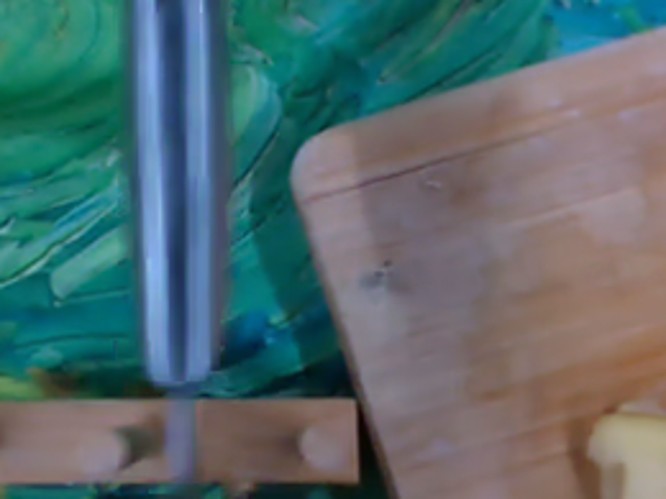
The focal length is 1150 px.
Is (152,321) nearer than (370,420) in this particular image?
Yes

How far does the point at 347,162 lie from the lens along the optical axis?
12.04 inches

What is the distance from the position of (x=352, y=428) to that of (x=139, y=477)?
0.182ft

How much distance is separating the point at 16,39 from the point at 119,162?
4.6 cm

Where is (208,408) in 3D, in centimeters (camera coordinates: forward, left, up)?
(30.1, 3.2, -4.1)

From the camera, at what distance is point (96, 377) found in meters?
0.306

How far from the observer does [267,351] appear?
1.007ft

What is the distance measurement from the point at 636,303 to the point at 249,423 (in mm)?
103

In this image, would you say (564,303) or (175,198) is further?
(564,303)

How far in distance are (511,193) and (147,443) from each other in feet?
0.374

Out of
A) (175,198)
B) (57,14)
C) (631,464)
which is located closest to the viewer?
(175,198)

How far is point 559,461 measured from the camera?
0.986 feet

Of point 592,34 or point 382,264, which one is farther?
point 592,34

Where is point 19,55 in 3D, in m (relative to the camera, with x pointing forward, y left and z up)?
(0.311, 0.086, 0.054)

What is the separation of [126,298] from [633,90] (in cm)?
14.4

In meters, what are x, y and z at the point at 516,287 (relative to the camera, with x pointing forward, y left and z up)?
(0.304, -0.047, -0.010)

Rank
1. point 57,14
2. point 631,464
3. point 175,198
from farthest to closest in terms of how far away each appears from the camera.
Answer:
point 57,14 → point 631,464 → point 175,198

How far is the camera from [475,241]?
30.5 centimetres

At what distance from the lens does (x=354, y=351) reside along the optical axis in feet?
0.982

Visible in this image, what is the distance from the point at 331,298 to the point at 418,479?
50 millimetres

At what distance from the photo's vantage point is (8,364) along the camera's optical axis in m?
0.305

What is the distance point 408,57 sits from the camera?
31.9cm

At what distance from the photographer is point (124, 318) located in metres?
0.305
